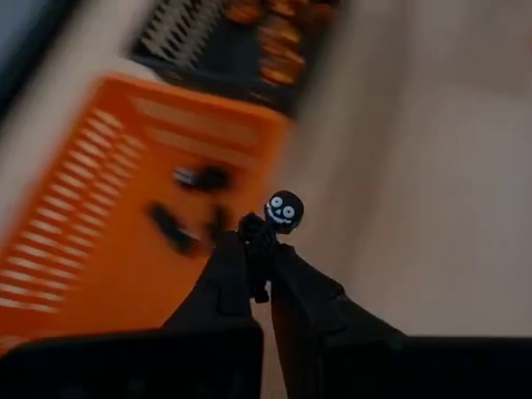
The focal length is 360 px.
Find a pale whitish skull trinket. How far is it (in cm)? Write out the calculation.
Location: (283, 210)
Endpoints: (271, 224), (298, 197)
Apparent size = √((298 - 271)² + (224 - 197)²) = 38 px
True size ≈ 1.2 cm
Depth = focal length · true size / apparent size = 360 · 1.2 / 38 = 11.4 cm
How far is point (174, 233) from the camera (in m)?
0.210
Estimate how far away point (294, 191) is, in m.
0.217
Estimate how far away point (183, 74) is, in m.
0.204
